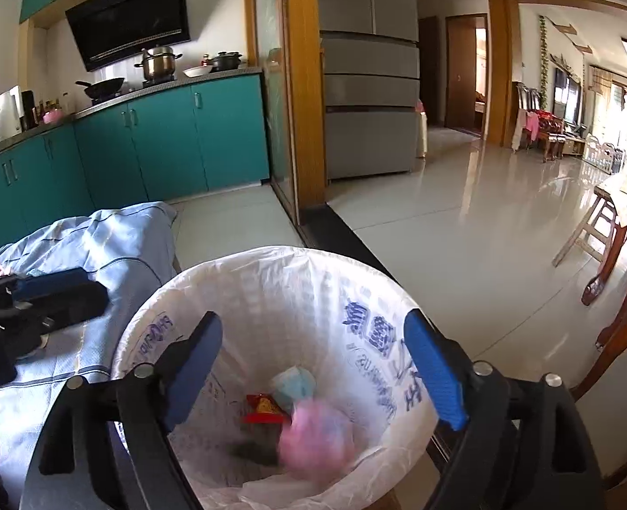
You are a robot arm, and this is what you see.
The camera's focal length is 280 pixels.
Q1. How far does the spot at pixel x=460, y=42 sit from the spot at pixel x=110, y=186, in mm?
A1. 4964

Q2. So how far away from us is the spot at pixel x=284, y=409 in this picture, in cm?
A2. 32.3

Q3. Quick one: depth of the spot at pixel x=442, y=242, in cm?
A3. 119.3

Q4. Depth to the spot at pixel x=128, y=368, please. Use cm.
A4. 18.2

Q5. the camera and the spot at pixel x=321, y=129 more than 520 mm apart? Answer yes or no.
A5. yes

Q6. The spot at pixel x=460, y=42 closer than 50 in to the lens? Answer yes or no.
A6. no

